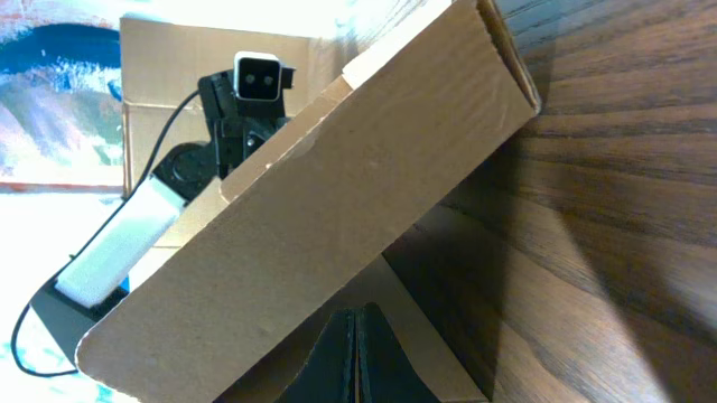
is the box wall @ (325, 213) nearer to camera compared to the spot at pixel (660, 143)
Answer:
no
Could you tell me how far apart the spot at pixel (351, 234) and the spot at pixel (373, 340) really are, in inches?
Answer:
1.2 in
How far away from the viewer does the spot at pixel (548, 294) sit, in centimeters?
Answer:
9.7 cm
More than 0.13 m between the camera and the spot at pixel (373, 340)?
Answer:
no
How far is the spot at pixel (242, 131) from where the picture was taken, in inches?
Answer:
14.0 in
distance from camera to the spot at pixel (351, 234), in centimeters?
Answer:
9.6 cm
